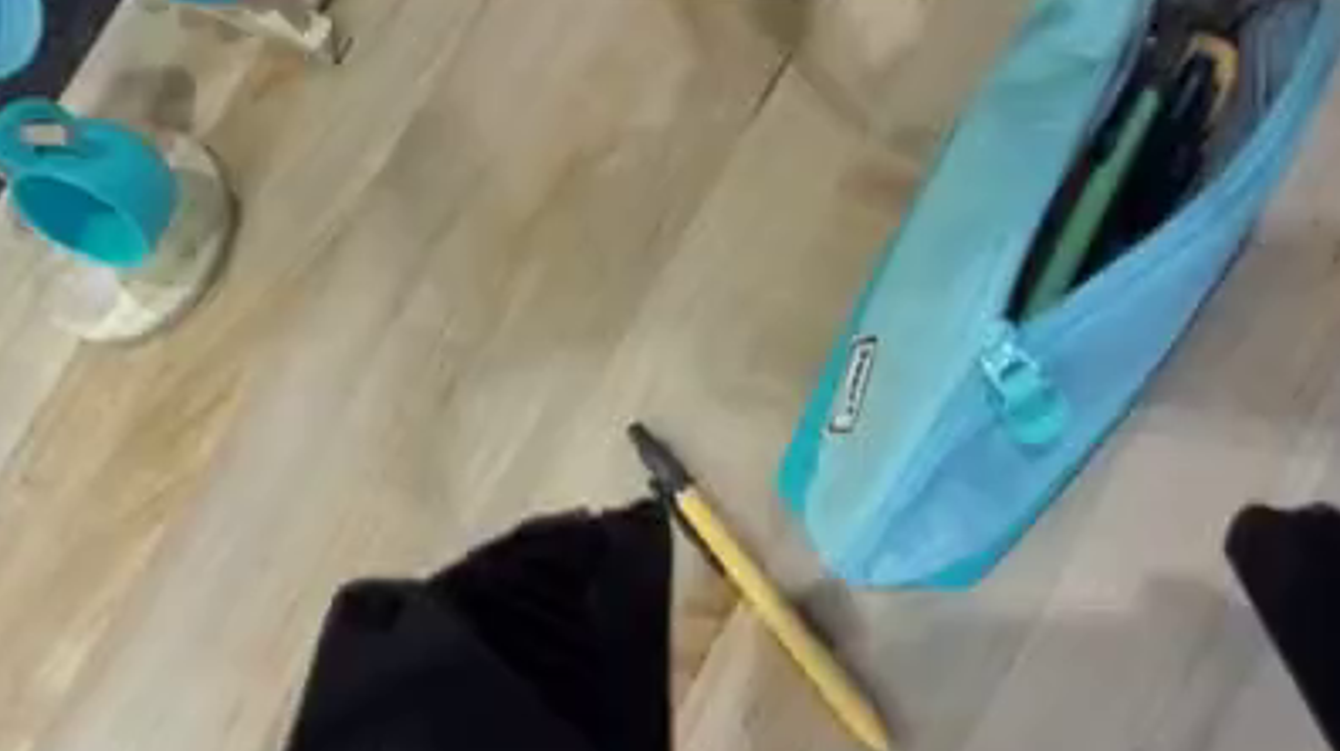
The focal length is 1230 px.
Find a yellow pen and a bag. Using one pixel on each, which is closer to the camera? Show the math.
Yellow pen: pixel (776, 613), depth ≈ 42.6 cm
Bag: pixel (979, 390), depth ≈ 33.8 cm
Comparison: 33.8 < 42.6
Closer to the camera: bag
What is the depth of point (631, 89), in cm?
50.1
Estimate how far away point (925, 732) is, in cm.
41.4
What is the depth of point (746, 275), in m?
0.469
